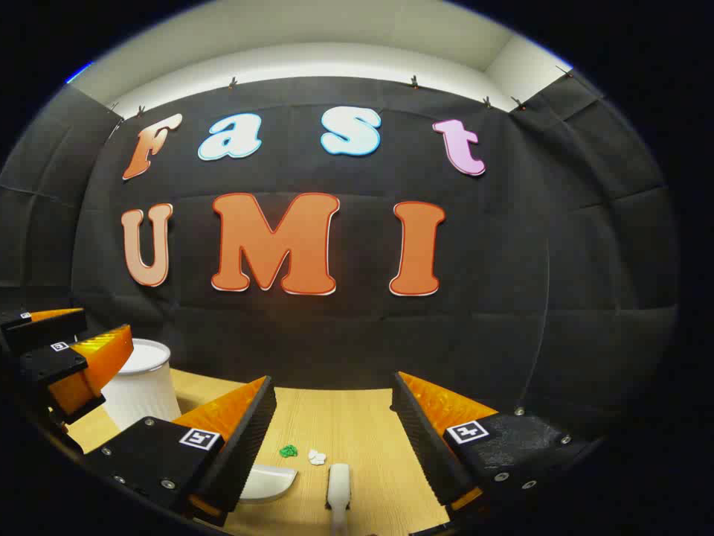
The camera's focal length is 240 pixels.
The distance from the camera to pixel <301, 386> is 701 millimetres.
From pixel <384, 320> to pixel <459, 254> it is 340 millimetres.
In camera coordinates, pixel <384, 320> has a depth of 712 millimetres.
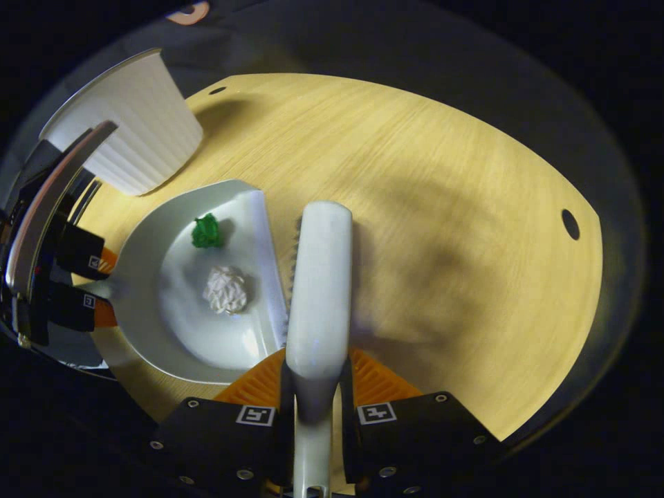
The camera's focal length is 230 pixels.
The distance from the camera to pixel <424, 298> is 192 millimetres.
From the broom located at <318, 290> to pixel <279, 398> it is 72 millimetres.
In camera coordinates, the broom located at <318, 290> has a depth of 127 millimetres.
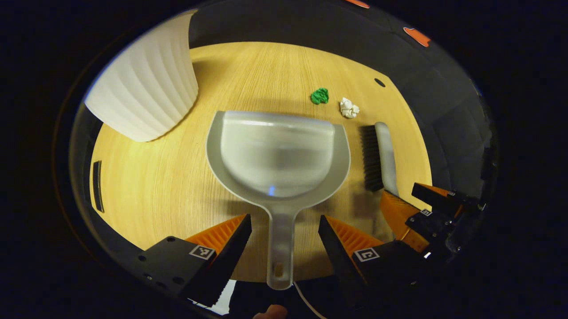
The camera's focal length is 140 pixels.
The distance from the camera to pixel <216, 258> is 66 millimetres.
From pixel <350, 257> to pixel <202, 250> it is 102 millimetres.
In camera coordinates, pixel <350, 257> has a depth of 69 millimetres.
